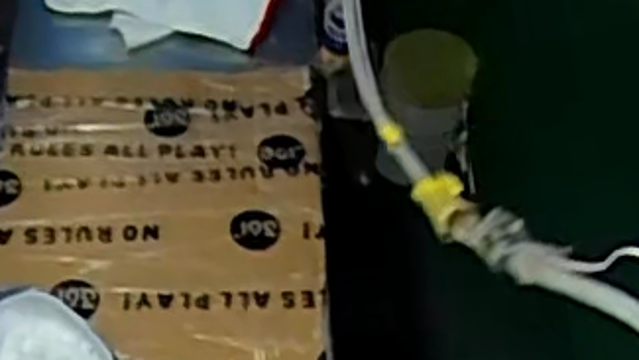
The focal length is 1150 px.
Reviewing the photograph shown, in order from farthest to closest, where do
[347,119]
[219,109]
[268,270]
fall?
[347,119]
[219,109]
[268,270]

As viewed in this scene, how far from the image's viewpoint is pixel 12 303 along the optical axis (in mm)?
672

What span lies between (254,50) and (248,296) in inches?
9.13

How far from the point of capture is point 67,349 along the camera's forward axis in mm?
686

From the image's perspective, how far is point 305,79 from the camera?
2.908ft

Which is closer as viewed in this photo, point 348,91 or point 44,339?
point 44,339

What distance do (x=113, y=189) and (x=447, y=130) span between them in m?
0.33

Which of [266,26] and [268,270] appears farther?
[266,26]

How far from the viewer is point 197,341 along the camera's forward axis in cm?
73.5

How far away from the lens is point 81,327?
2.247ft

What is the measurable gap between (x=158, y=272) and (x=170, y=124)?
13.4 centimetres

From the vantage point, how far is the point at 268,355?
73.6cm

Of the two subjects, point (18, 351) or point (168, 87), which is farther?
point (168, 87)

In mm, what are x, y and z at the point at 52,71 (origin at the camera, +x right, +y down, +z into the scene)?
(-207, -84, 876)

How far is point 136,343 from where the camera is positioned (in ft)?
2.39

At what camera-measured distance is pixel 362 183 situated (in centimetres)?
103.9

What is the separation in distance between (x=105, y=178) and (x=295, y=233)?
0.14m

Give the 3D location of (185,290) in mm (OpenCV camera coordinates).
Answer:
(-89, 73, 761)

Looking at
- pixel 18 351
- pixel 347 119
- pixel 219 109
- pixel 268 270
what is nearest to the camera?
pixel 18 351

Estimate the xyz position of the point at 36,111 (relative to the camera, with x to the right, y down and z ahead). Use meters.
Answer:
(-0.213, -0.052, 0.851)

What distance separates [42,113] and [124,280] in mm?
168

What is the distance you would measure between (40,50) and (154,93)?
0.11m

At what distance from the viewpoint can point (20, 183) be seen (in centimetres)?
80.4
